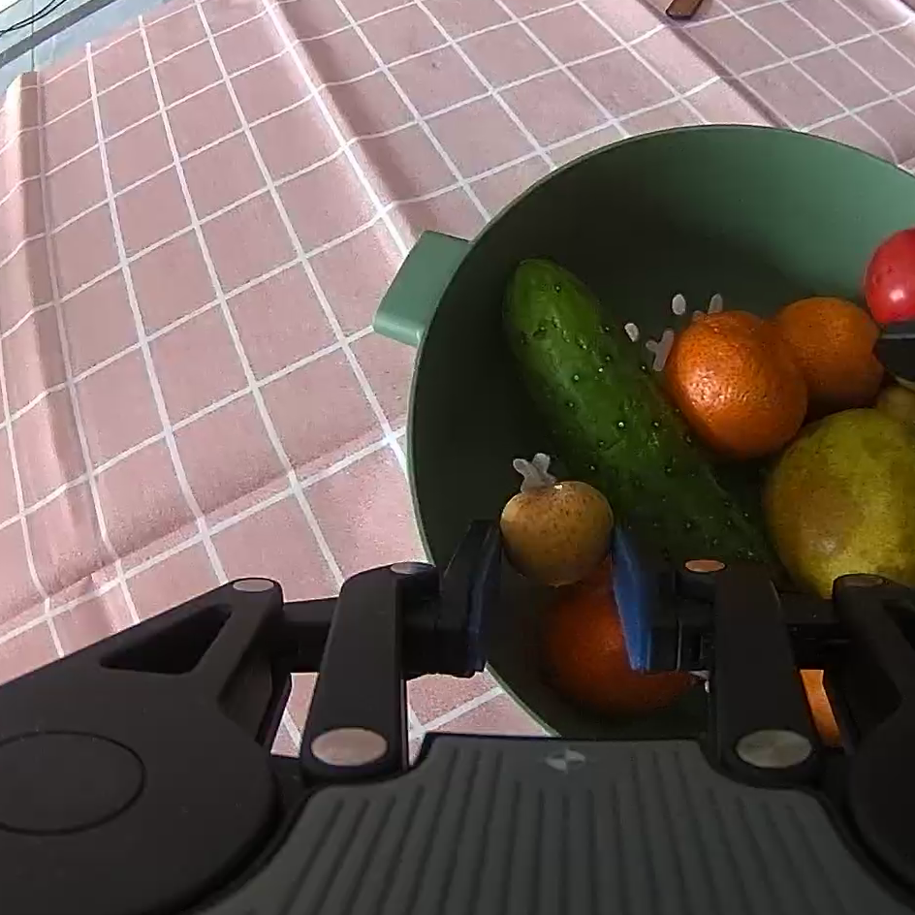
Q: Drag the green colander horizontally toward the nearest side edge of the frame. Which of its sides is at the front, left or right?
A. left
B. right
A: B. right
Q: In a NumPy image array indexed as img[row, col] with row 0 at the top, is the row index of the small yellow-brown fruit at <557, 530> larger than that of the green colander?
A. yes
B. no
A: A. yes
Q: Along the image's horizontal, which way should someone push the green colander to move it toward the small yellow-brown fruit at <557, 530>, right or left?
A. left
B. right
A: A. left
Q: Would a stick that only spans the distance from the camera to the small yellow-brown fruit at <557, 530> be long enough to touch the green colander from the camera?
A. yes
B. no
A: B. no
